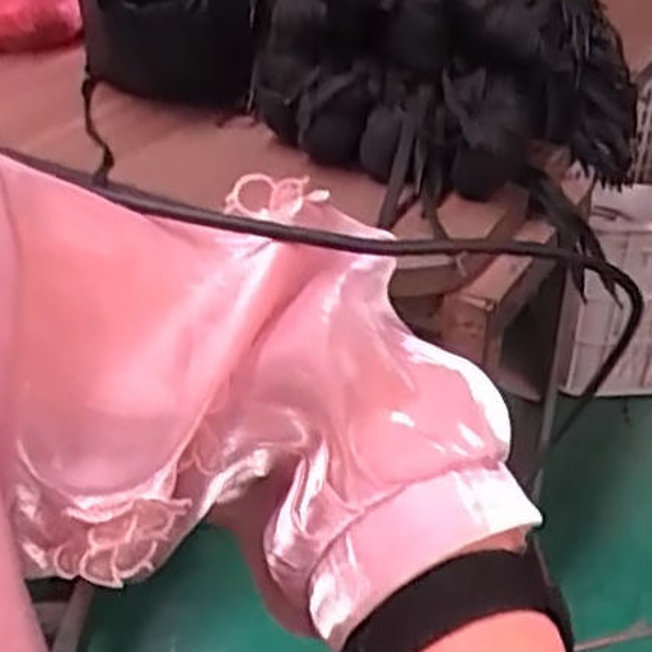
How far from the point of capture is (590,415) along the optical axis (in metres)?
1.208

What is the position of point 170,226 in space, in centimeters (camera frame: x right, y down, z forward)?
(-4.8, -3.1, 31.0)

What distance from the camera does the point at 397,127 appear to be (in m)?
0.767

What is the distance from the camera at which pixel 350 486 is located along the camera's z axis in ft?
0.943

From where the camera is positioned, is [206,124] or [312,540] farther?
[206,124]

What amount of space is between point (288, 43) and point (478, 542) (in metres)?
0.562

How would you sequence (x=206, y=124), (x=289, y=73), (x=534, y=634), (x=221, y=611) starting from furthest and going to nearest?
(x=221, y=611)
(x=206, y=124)
(x=289, y=73)
(x=534, y=634)

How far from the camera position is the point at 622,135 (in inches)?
32.51

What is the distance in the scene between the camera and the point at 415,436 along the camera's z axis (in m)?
0.296

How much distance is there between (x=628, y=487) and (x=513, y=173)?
52.2 centimetres

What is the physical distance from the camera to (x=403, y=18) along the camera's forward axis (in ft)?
2.389

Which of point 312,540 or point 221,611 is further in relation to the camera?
point 221,611

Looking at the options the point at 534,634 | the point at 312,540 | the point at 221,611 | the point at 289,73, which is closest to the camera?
the point at 534,634

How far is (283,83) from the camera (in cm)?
78.0

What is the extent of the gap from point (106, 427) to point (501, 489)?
0.122 m

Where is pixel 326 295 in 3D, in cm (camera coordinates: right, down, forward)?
(0.0, -0.9, 30.0)

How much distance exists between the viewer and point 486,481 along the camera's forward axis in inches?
11.72

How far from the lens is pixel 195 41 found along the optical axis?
0.844 metres

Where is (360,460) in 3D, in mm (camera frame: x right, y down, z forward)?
(10, 40, 286)

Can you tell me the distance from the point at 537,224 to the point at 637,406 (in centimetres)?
56.6

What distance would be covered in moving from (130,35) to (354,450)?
0.645 metres

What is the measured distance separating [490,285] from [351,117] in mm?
170

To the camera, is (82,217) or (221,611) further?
(221,611)
